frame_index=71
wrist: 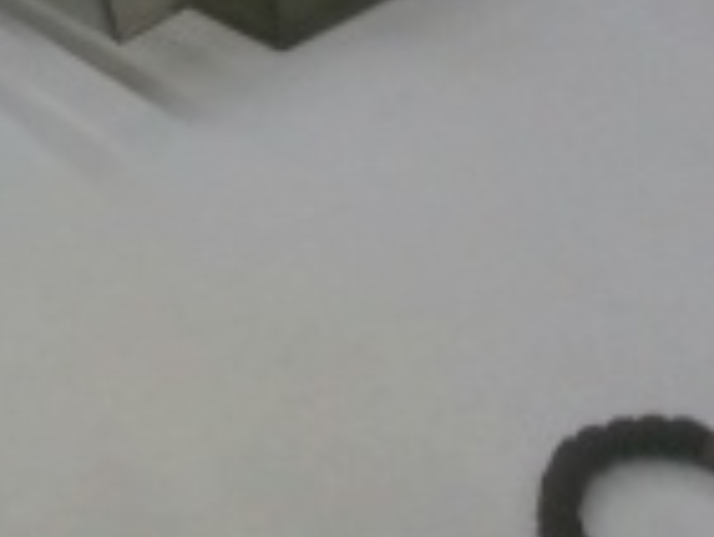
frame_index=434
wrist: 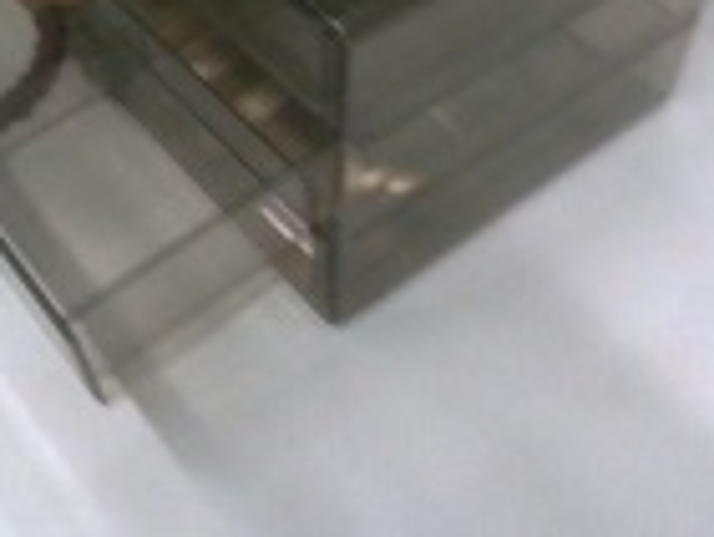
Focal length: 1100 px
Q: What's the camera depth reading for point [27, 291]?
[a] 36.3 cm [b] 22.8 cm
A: b
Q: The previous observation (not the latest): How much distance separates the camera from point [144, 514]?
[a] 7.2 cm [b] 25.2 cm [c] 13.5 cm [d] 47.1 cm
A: b
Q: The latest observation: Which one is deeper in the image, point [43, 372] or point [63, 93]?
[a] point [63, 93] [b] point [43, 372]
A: a
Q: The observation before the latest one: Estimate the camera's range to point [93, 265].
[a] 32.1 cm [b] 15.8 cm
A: a
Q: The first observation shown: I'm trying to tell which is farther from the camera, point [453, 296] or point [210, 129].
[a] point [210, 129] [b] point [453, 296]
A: a
